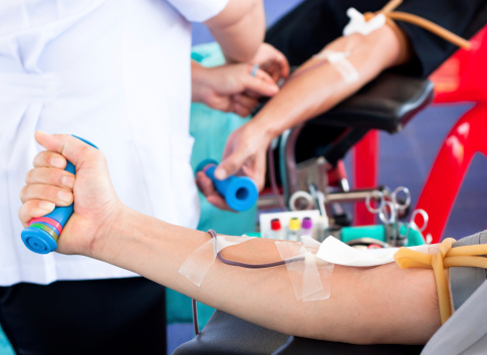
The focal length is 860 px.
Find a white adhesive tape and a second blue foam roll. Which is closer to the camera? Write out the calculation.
White adhesive tape: pixel (207, 257), depth: about 83.7 cm
Second blue foam roll: pixel (232, 187), depth: about 106.2 cm
Comparison: 83.7 < 106.2
Answer: white adhesive tape
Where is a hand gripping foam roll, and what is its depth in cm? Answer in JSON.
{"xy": [48, 224], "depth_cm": 83.5}
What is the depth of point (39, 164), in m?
0.866
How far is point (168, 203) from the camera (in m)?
0.955
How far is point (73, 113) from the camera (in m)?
0.908
